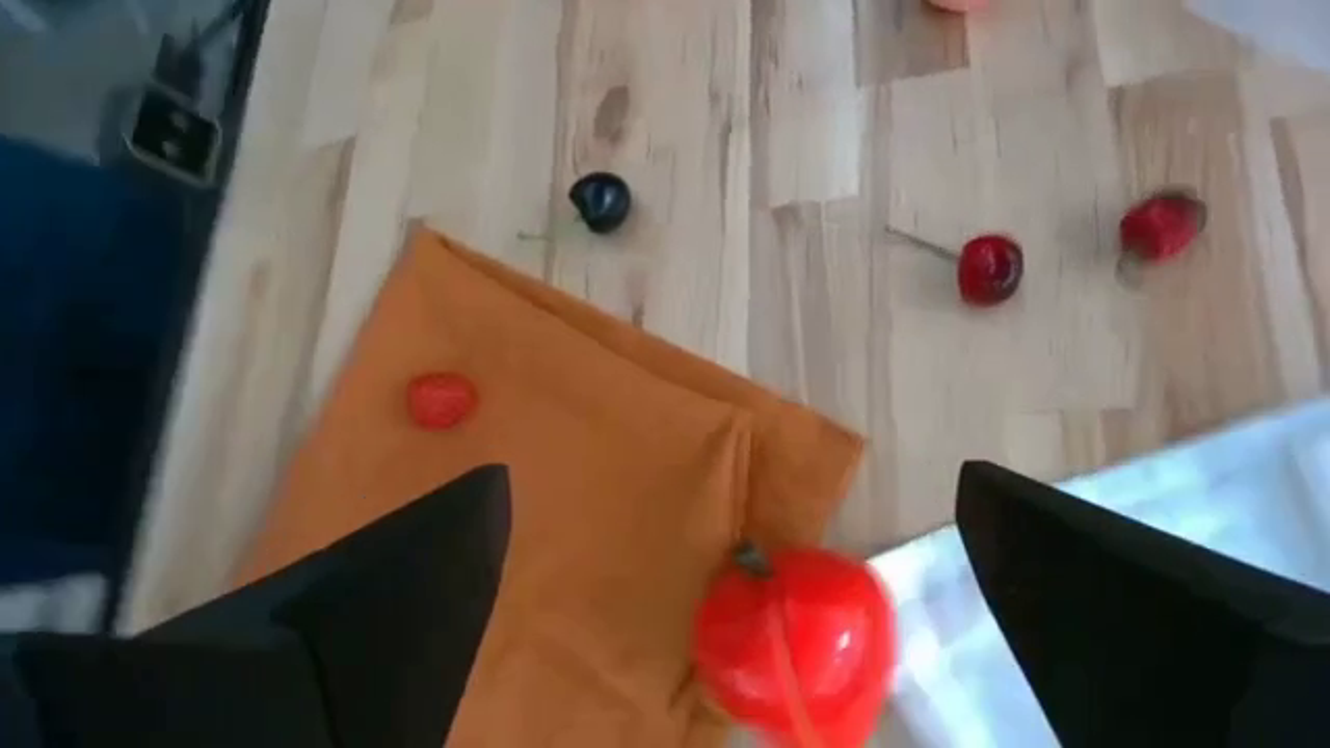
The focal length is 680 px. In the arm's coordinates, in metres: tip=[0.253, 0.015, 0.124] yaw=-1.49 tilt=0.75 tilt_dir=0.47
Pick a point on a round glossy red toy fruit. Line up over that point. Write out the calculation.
Round glossy red toy fruit: pixel (796, 622)
Where the gripper would land: (839, 549)
Offset right in the image ≈ -0.008 m
Offset up in the image ≈ -0.022 m
Image right, in the arm's axes = (cos(yaw), sin(yaw)) = (cos(-1.49), sin(-1.49)) = (0.081, -0.997)
Image up, in the arm's axes = (-sin(yaw), cos(yaw)) = (0.997, 0.081)
Move = offset right × image right + offset up × image up = -0.008 × (0.081, -0.997) + (-0.022) × (0.997, 0.081) = (-0.023, 0.006) m
Goal = tip + move = (0.253, 0.015) + (-0.023, 0.006) = (0.230, 0.021) m
Length of the move = √((-0.023)² + 0.006²) = 0.024 m
Already lined up (within 0.02 m)? 0.024 ≥ 0.02, so no
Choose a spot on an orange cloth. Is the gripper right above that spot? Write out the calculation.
Orange cloth: pixel (668, 460)
Where the gripper would land: (839, 549)
Offset right in the image ≈ -0.060 m
Offset up in the image ≈ 0.033 m
Image right, in the arm's axes = (cos(yaw), sin(yaw)) = (cos(-1.49), sin(-1.49)) = (0.081, -0.997)
Image up, in the arm's axes = (-sin(yaw), cos(yaw)) = (0.997, 0.081)
Move = offset right × image right + offset up × image up = -0.060 × (0.081, -0.997) + 0.033 × (0.997, 0.081) = (0.028, 0.062) m
Goal = tip + move = (0.253, 0.015) + (0.028, 0.062) = (0.281, 0.077) m
Length of the move = √(0.028² + 0.062²) = 0.068 m
Lined up (within 0.02 m)? 0.068 ≥ 0.02, so no
